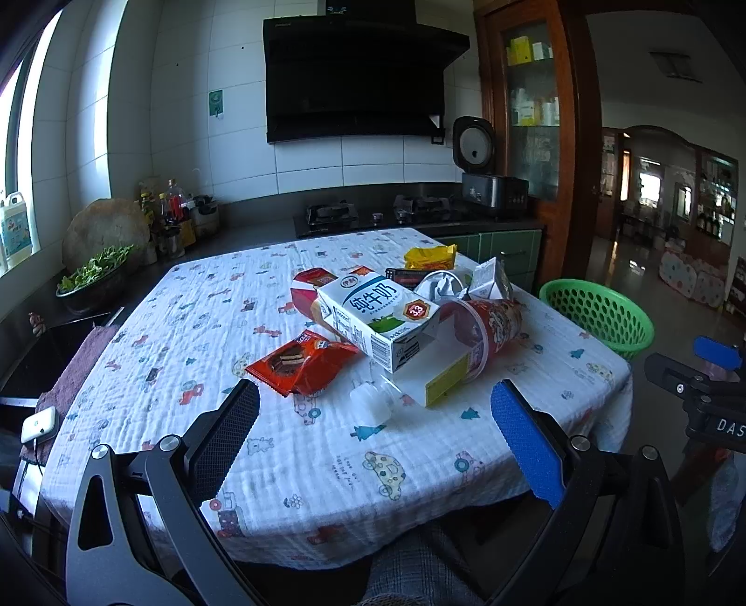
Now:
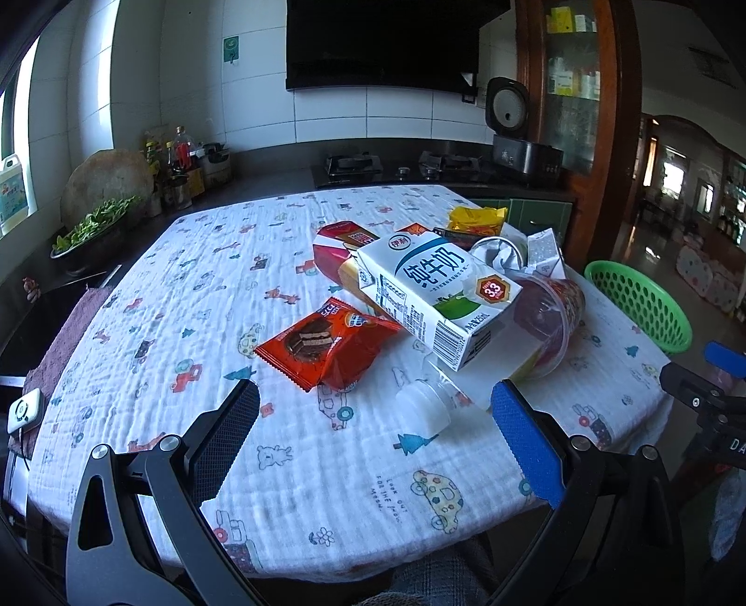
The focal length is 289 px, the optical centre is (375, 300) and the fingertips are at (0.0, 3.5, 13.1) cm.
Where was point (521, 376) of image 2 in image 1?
[457, 378]
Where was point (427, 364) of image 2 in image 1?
[375, 373]
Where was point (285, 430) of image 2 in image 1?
[268, 427]
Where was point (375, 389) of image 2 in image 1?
[337, 395]
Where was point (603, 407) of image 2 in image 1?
[541, 402]
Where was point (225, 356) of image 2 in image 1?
[222, 378]
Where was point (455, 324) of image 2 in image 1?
[382, 335]
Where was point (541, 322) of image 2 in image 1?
[476, 336]
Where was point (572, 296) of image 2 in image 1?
[501, 311]
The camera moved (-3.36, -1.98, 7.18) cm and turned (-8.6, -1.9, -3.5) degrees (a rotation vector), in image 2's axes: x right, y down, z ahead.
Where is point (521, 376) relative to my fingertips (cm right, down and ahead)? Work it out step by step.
Match in image 1: (457, 378)
Lens distortion: too large to triangulate
Estimated depth ≈ 19.8 cm
Right of the camera ≈ 11.4 cm
Down from the camera ≈ 5.9 cm
From the fingertips = (right, down, depth) - fingertips = (11.4, 5.9, 19.8) - (0.0, 3.5, 13.1) = (11.4, 2.4, 6.7) cm
If I closed now, would that point be between the fingertips? no
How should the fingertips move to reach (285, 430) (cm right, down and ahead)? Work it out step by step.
Match in image 1: (268, 427)
Lens distortion: significant, but it mostly cancels in the depth
With the camera's turn undone = (268, 427) rotated by (8.6, 1.9, 3.5) degrees = (278, 371)
Disparity in y = 371 - 430 = -59 px
Pixels from centre = 371 - 300 = 71 px
Depth = (focal length × move down - pixels from centre × move ahead) / disparity = (289 × (-1.98) - 71 × 7.18) / (-59) = (-572.22 - 509.78) / (-59) = -1082 / (-59) = 18.3 cm
Right of the camera ≈ -6.4 cm
Down from the camera ≈ 9.2 cm
From the fingertips = (right, down, depth) - fingertips = (-6.4, 9.2, 18.3) - (0.0, 3.5, 13.1) = (-6.4, 5.7, 5.2) cm
If I closed now, would that point be between the fingertips? no
